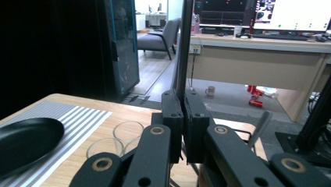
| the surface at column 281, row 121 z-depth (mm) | 1662 |
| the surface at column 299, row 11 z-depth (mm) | 1544 |
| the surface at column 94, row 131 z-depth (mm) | 505 |
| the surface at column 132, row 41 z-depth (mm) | 1988 |
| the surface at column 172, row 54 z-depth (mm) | 3868 |
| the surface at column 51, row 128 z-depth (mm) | 489 |
